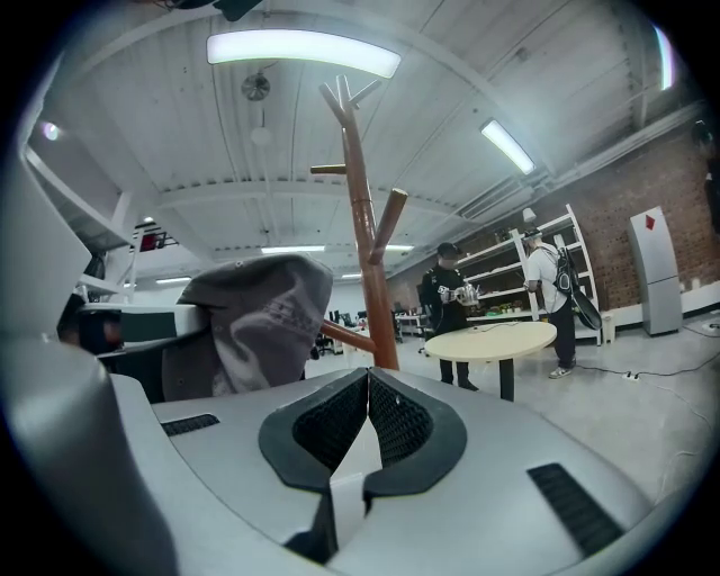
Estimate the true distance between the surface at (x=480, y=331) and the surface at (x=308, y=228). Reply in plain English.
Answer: Just about 3.19 meters.
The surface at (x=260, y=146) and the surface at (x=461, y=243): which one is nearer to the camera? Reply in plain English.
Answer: The surface at (x=260, y=146) is closest.
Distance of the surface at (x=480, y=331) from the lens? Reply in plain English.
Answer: 1.25 meters, roughly.
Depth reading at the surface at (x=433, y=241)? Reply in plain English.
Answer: That's 4.34 meters.
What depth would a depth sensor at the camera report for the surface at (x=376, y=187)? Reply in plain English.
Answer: 2.27 meters.
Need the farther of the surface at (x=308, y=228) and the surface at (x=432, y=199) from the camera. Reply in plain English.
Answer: It would be the surface at (x=308, y=228).
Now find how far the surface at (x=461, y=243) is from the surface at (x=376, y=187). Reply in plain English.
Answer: Somewhere around 2.61 meters.
